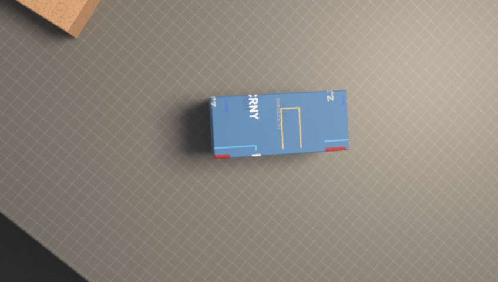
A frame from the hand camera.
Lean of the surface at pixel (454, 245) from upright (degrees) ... 90
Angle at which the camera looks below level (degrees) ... 83
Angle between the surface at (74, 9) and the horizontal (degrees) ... 0
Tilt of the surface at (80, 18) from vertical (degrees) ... 0
